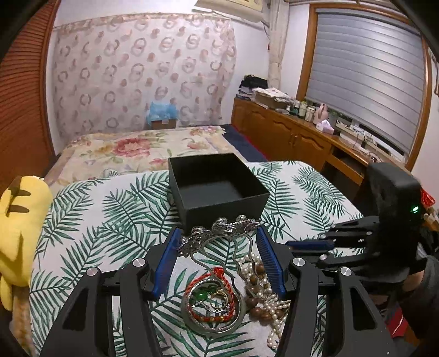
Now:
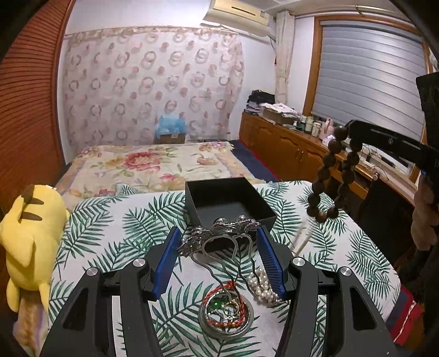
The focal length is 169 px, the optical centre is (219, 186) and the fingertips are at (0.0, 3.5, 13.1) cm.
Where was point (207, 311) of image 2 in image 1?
[190, 303]
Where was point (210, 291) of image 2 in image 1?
[195, 279]
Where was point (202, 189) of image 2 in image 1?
[187, 167]
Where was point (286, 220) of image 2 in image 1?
[280, 201]
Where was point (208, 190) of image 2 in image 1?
[193, 168]
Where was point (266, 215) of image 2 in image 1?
[257, 192]
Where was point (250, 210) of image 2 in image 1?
[239, 189]
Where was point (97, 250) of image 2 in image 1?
[76, 236]
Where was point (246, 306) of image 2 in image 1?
[236, 297]
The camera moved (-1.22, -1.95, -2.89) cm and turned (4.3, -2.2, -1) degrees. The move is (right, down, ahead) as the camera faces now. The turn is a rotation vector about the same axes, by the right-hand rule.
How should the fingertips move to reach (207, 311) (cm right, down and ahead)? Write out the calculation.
Same point in image 1: (190, 303)
Lens distortion: too large to triangulate
Depth ≈ 17.1 cm
Right of the camera ≈ -1.5 cm
Down from the camera ≈ 15.7 cm
Offset = (right, down, depth) − fingertips = (-1.5, 15.7, 17.1) − (0.0, 3.5, 13.1) = (-1.5, 12.2, 4.0) cm
Between the fingers? no
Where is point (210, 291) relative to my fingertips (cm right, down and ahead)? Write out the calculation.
Same point in image 1: (195, 279)
Lens distortion: too large to triangulate
Depth ≈ 19.2 cm
Right of the camera ≈ -1.1 cm
Down from the camera ≈ 13.7 cm
Offset = (right, down, depth) − fingertips = (-1.1, 13.7, 19.2) − (0.0, 3.5, 13.1) = (-1.1, 10.2, 6.1) cm
Between the fingers? no
